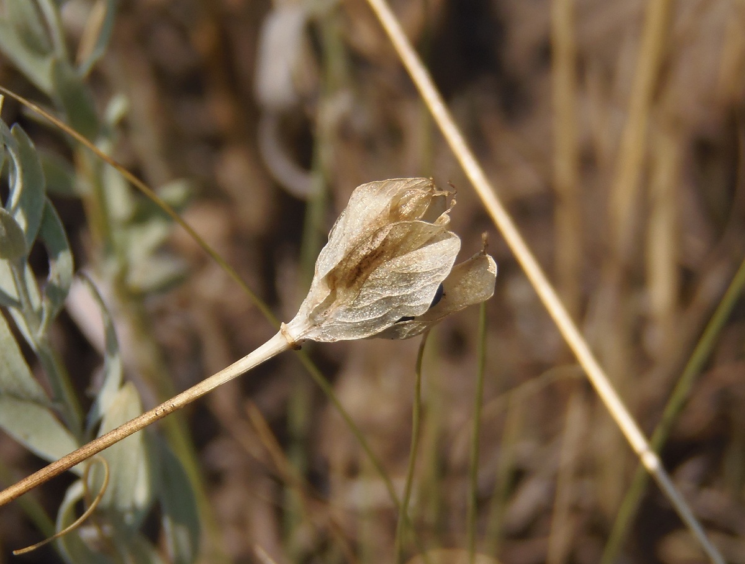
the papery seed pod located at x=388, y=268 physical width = 1.2 centimetres.
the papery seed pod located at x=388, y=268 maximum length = 1.7 centimetres.
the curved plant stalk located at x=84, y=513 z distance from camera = 8.4 centimetres.
